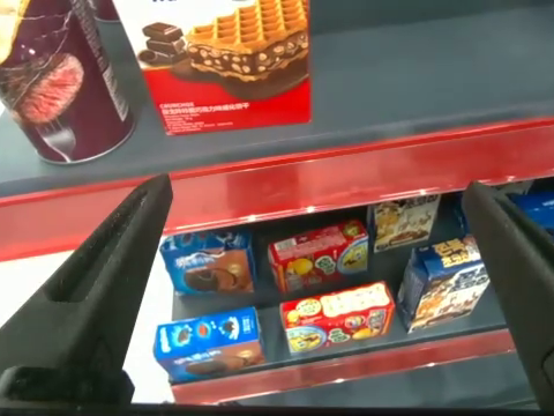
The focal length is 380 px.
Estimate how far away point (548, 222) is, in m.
0.510
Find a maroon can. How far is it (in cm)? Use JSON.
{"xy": [50, 69], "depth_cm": 19.5}
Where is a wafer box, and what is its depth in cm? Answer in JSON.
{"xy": [225, 58], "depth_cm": 20.3}
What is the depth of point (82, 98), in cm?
21.2
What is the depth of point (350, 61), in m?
0.287
